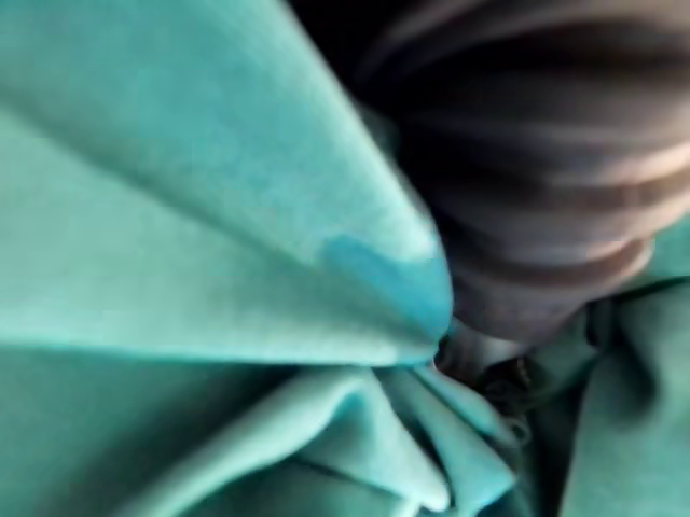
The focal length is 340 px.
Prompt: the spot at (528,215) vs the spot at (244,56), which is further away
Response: spot at (528,215)

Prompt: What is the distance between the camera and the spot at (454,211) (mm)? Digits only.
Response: 73

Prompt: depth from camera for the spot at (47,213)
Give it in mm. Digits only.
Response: 41

